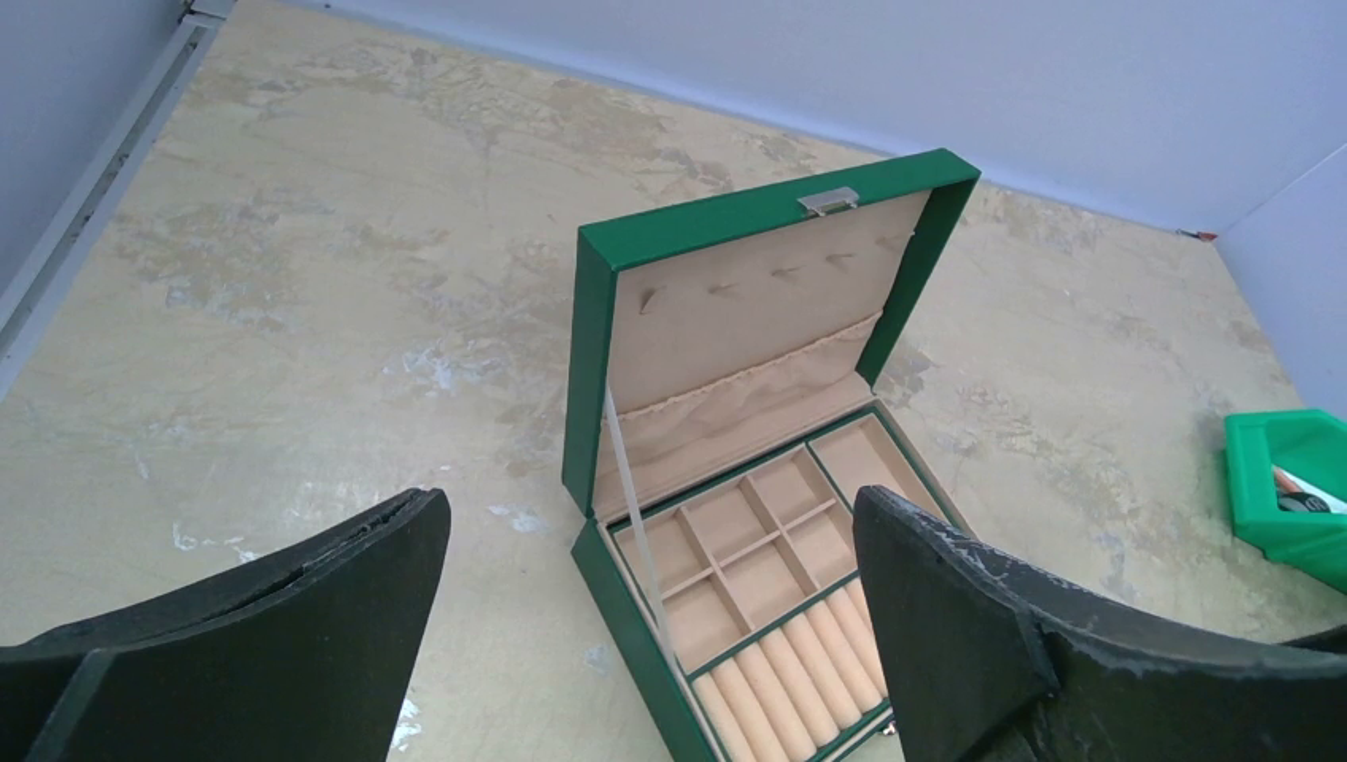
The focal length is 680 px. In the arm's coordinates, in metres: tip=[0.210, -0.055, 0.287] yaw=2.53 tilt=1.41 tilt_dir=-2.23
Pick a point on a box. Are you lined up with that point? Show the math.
Box: pixel (764, 477)
Spot straight below the gripper: (524, 698)
Error right in the image ≈ 0.131 m
Error up in the image ≈ 0.130 m
Image right, in the arm's axes = (cos(yaw), sin(yaw)) = (cos(2.53), sin(2.53)) = (-0.819, 0.574)
Image up, in the arm's axes = (-sin(yaw), cos(yaw)) = (-0.574, -0.819)
Move = error right × image right + error up × image up = 0.131 × (-0.819, 0.574) + 0.130 × (-0.574, -0.819) = (-0.182, -0.031) m
Goal = tip + move = (0.210, -0.055) + (-0.182, -0.031) = (0.028, -0.086) m
Length of the move = √((-0.182)² + (-0.031)²) = 0.185 m
Lined up (within 0.02 m)? 0.185 ≥ 0.02, so no
